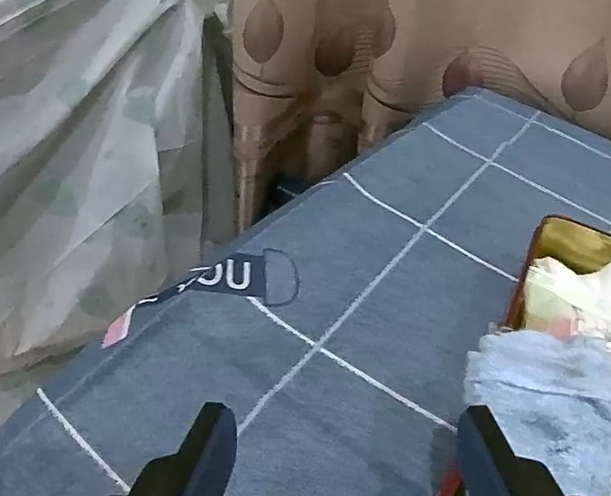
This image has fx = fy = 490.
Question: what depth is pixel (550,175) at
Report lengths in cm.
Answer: 40.5 centimetres.

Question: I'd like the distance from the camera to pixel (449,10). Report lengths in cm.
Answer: 50.4 centimetres.

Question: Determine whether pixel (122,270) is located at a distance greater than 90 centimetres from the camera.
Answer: No.

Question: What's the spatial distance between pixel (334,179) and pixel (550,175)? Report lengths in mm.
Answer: 205 millimetres.

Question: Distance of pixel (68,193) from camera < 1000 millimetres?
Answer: Yes.

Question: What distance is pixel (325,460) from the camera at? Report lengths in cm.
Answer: 21.4 centimetres.

